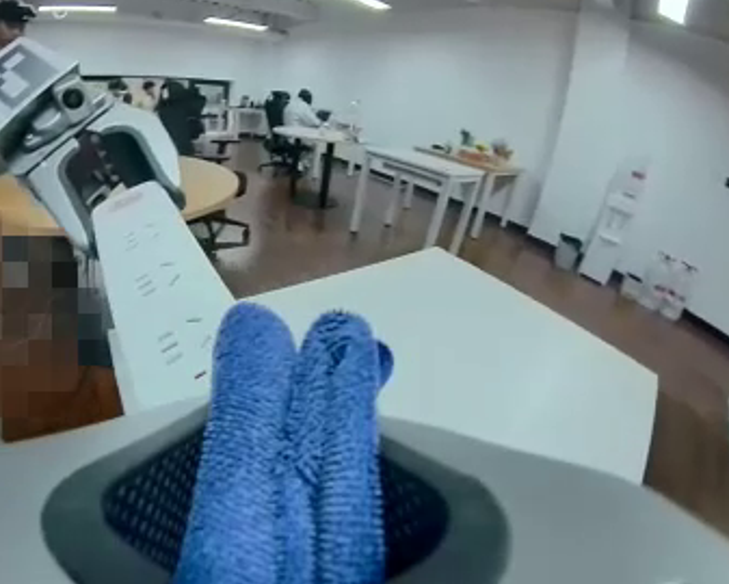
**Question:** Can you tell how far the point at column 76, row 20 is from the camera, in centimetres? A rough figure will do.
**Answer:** 266cm

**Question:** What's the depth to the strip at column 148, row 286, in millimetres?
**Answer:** 130mm

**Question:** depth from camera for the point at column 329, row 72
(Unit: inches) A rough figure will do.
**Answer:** 183in

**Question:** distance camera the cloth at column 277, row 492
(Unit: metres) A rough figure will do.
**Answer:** 0.07m

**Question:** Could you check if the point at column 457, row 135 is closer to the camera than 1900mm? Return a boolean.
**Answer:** false

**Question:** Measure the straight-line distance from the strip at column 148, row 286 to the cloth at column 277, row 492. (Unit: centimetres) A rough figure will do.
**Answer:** 11cm

